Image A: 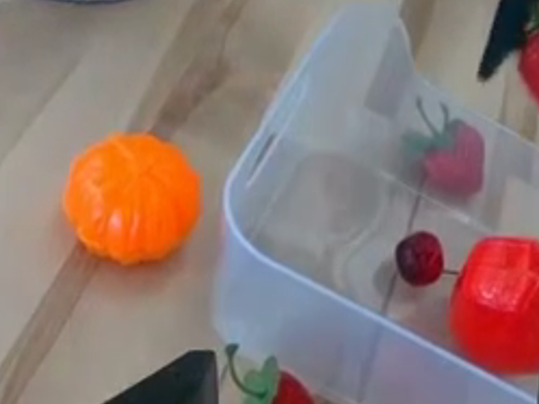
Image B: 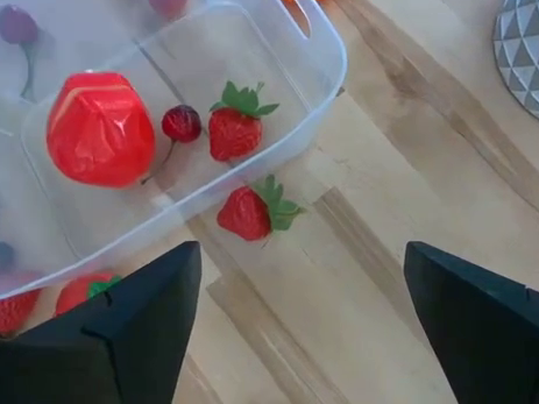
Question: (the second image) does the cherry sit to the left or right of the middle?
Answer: left

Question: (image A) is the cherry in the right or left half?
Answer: right

